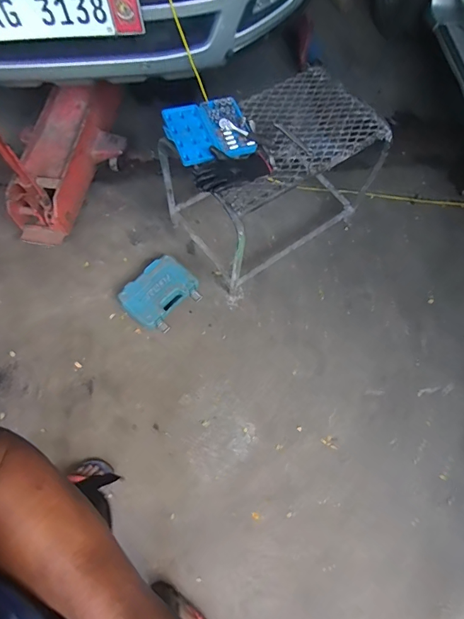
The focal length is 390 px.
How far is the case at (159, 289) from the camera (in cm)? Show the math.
Opposite edges: (134, 320), (186, 268)
Actual size ≈ 27.9 cm
Apparent size = √((186 - 134)² + (320 - 268)²) = 74 px
Distance from the camera = focal length × actual size / apparent size = 390 × 27.9 / 74 = 147.0 cm
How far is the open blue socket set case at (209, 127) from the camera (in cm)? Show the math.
Opposite edges: (167, 139), (249, 123)
Actual size ≈ 25.9 cm
Apparent size = √((249 - 167)² + (139 - 123)²) = 84 px
Distance from the camera = focal length × actual size / apparent size = 390 × 25.9 / 84 = 120.2 cm
